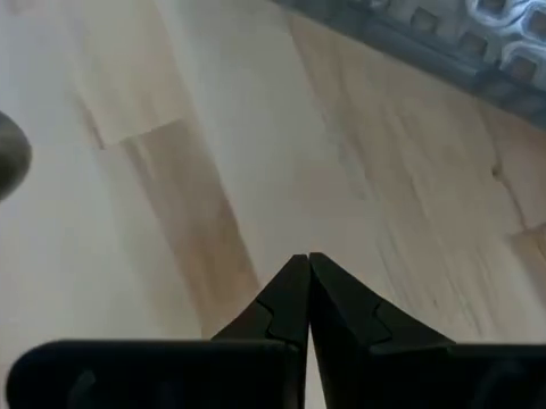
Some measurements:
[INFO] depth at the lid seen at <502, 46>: 0.132m
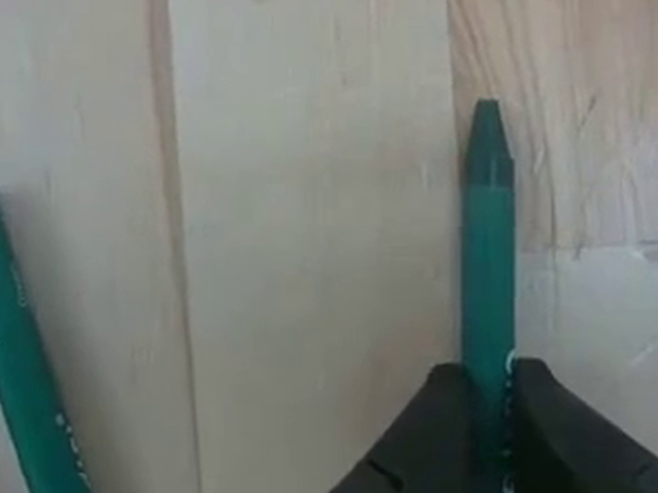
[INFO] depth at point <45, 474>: 0.102m
